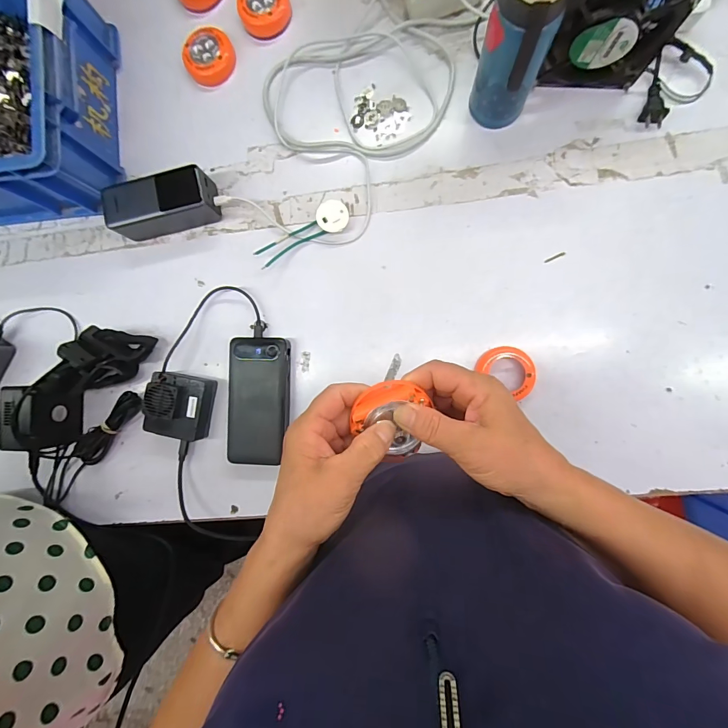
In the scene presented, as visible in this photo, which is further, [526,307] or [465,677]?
[526,307]

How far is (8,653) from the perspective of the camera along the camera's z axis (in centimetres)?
34.2

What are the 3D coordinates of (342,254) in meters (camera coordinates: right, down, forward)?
(-0.027, -0.139, 0.478)

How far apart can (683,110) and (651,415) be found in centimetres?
35.6

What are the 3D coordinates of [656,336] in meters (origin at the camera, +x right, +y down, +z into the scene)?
(0.339, -0.032, 0.437)

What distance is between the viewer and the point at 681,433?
43.3 cm

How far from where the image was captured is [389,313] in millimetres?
470

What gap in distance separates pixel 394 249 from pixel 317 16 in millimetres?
324

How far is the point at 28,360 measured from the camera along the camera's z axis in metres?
0.536

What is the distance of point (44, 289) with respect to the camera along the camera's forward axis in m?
0.533

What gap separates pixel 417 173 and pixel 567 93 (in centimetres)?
20.5

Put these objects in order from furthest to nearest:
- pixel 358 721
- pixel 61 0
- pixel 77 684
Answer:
pixel 61 0, pixel 77 684, pixel 358 721

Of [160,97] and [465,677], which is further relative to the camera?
[160,97]

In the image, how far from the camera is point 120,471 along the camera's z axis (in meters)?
0.503

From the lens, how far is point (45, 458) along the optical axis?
47.7 cm

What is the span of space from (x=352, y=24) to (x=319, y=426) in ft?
1.735

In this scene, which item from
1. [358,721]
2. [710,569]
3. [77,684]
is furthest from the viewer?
[77,684]

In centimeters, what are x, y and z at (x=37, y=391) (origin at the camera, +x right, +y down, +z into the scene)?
(-38.8, 3.3, 44.8)

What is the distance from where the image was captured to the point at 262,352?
1.523 ft

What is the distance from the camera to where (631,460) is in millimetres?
441

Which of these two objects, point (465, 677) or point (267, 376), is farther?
point (267, 376)

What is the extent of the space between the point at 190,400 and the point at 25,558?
224 mm

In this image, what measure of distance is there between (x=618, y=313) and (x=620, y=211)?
119mm
